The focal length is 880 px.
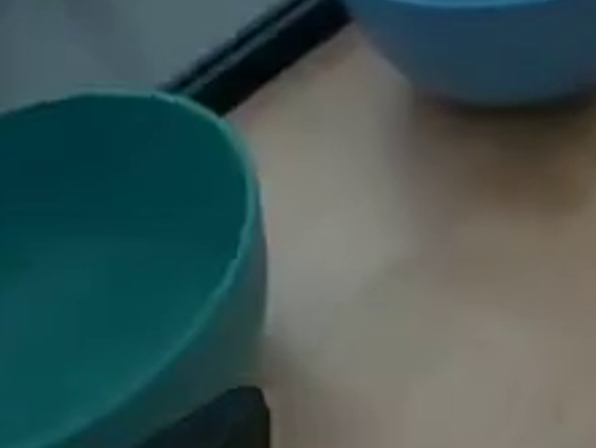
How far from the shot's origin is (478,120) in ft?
1.204

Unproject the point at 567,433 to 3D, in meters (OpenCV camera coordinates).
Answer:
(0.082, 0.063, 0.254)

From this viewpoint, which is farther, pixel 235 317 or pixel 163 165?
pixel 163 165

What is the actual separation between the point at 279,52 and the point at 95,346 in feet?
0.558

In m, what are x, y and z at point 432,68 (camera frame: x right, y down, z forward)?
(0.052, -0.059, 0.334)

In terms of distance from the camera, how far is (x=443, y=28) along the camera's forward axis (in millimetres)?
311

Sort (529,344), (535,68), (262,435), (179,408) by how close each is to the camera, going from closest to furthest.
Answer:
(262,435) → (179,408) → (529,344) → (535,68)

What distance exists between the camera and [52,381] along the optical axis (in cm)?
32.7

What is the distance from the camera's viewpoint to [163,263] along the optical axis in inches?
13.28

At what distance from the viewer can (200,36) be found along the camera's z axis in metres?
1.961

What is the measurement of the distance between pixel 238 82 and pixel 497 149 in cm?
13.0

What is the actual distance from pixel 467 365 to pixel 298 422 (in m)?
0.059

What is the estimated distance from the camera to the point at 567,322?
283 mm

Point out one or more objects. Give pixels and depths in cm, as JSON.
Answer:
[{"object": "teal bowl", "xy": [9, 298], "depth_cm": 34.5}]

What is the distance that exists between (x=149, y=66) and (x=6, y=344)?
1.645m

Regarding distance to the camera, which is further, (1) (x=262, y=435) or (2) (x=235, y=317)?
(2) (x=235, y=317)

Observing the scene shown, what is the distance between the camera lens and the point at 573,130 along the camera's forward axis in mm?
348

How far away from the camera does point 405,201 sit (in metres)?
0.344
